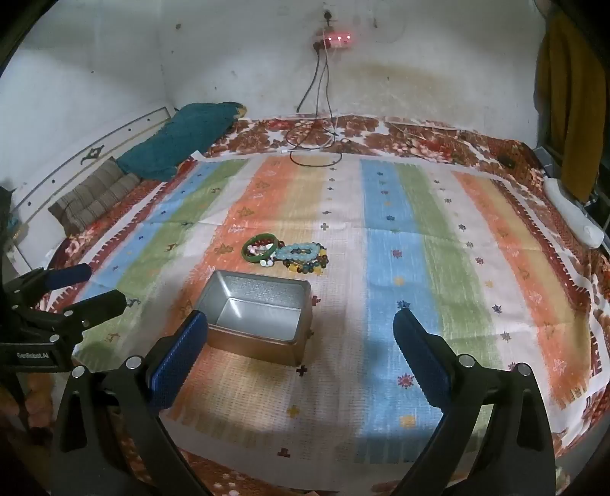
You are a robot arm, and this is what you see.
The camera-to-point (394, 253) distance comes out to forty-one centimetres.
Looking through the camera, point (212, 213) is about fifty-four centimetres away.
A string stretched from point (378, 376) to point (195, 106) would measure one hundred thirty-three centimetres.
